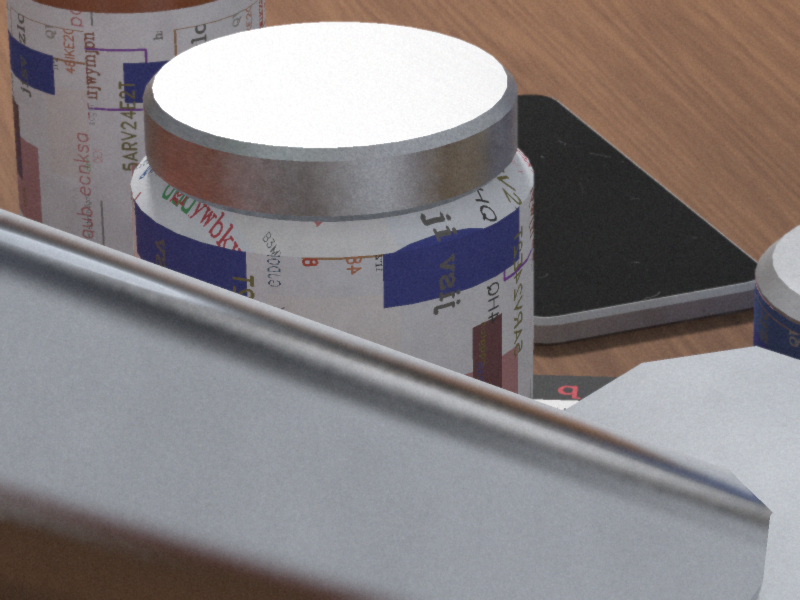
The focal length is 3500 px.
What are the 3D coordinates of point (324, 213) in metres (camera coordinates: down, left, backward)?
(-0.016, 0.014, -0.652)

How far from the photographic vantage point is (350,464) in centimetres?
48.3

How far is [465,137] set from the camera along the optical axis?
658 mm

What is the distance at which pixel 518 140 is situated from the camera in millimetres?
1006

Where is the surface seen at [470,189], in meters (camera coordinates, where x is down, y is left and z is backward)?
(-0.021, -0.013, -0.663)

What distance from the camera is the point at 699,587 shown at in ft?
1.668

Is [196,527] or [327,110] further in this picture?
[327,110]

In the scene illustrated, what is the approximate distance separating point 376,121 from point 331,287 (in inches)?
1.30

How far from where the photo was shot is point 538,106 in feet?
3.380

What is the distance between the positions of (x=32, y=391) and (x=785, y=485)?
13.2cm

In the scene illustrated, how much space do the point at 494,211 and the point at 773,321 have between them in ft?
0.630

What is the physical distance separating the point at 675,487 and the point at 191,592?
0.085m

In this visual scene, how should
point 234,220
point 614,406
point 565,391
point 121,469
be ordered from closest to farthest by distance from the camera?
point 121,469, point 614,406, point 234,220, point 565,391

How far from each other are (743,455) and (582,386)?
0.249 metres

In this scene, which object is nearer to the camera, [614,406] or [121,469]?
[121,469]

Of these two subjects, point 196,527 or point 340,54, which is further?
point 340,54

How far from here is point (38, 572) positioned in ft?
1.512

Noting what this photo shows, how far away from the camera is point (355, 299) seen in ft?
2.153

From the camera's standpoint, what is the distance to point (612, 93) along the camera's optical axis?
1.062m

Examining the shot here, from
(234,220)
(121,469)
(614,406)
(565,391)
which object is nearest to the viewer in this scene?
(121,469)

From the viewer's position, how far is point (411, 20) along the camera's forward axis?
112.5 cm

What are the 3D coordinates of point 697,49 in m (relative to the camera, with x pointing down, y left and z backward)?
(-0.078, -0.093, -1.097)

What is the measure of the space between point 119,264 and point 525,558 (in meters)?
0.070
